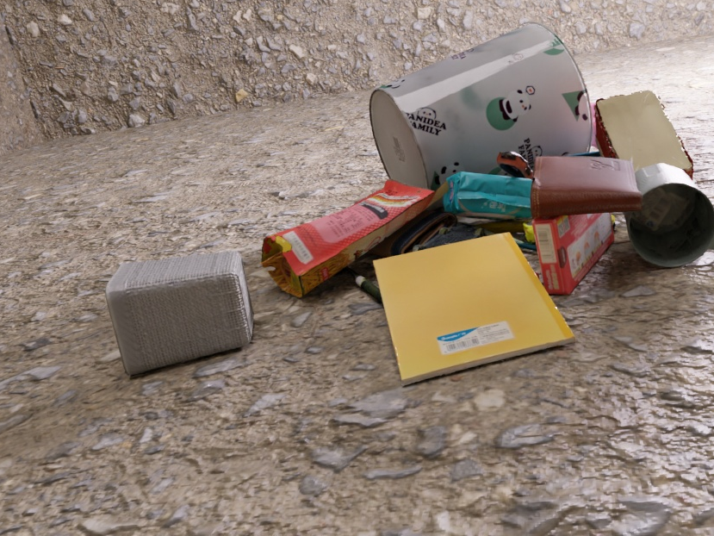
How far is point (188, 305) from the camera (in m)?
0.714
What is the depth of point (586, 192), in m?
0.736
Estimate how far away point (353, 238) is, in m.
0.868
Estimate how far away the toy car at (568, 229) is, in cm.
89.3
